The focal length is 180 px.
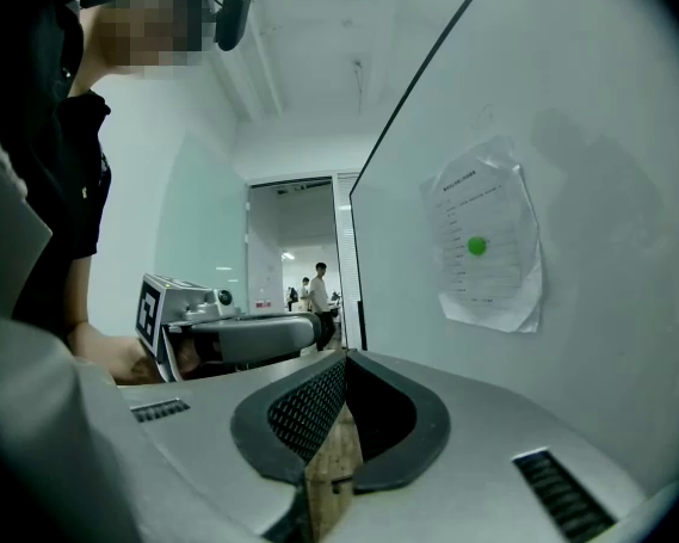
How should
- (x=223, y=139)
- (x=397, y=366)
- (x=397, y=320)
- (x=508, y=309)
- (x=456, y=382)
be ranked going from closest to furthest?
(x=456, y=382) < (x=397, y=366) < (x=508, y=309) < (x=397, y=320) < (x=223, y=139)

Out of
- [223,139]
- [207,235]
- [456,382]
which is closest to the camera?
[456,382]

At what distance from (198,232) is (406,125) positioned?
4.440 ft

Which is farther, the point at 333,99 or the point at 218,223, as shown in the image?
the point at 333,99

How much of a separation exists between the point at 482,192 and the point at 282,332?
1.031 ft

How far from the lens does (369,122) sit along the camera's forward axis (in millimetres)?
1714

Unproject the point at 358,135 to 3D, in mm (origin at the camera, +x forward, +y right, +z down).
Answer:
(1696, 198, -1523)

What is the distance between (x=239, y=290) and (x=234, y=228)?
1.787 feet

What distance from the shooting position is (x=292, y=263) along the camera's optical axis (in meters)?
3.171

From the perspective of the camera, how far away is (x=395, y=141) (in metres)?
0.415

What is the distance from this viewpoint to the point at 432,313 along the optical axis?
1.165 ft

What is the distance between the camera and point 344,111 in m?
1.741

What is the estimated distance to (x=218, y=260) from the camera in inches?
49.60

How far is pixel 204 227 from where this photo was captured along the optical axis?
111.6 cm

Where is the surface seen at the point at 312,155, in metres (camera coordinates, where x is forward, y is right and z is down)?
(1.679, -0.304, -1.215)

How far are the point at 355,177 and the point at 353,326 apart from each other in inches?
55.35

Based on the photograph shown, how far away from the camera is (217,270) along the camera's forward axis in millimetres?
1239

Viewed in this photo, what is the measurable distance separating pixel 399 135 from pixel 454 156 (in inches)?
8.98

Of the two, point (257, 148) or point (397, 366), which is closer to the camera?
point (397, 366)

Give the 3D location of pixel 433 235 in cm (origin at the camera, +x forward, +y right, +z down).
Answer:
(33.4, 19.2, -7.2)

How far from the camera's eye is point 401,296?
481 mm

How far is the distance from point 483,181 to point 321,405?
0.324 m

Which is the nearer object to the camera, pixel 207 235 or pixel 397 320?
pixel 397 320
